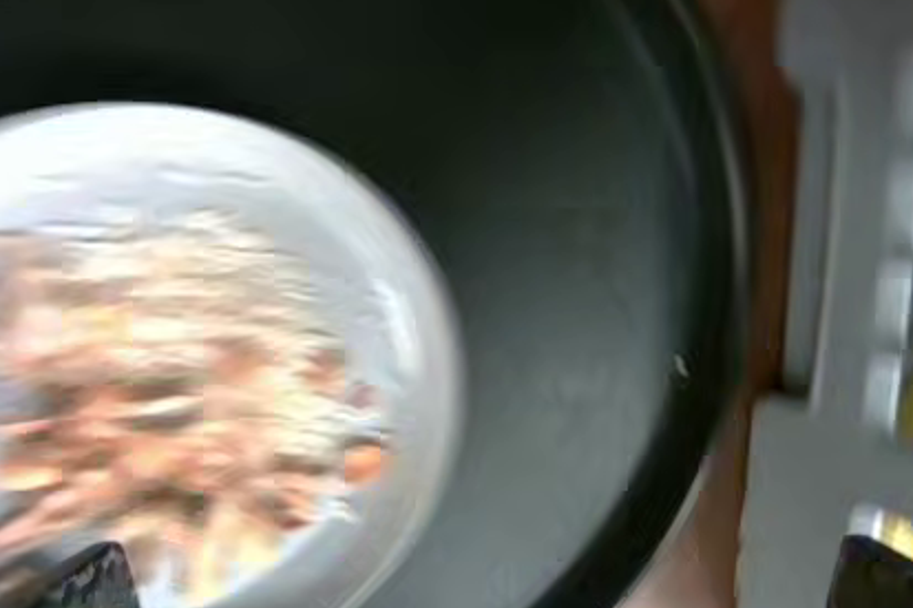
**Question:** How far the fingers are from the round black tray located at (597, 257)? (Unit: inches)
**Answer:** approx. 8.5 inches

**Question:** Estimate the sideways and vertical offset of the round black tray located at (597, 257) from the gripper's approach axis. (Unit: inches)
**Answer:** right by 1.8 inches, down by 1.3 inches

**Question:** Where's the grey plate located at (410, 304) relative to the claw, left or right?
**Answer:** left

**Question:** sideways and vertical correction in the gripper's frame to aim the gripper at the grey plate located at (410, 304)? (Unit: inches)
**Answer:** left by 1.1 inches, down by 1.4 inches

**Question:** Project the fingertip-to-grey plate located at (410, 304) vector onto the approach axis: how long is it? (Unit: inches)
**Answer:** approx. 6.4 inches

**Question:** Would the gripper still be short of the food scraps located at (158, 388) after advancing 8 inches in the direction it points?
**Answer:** nope

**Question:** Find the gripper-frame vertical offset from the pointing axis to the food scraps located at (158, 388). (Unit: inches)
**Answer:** down by 1.6 inches

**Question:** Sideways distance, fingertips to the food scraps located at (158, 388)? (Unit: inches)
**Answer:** left by 4.0 inches

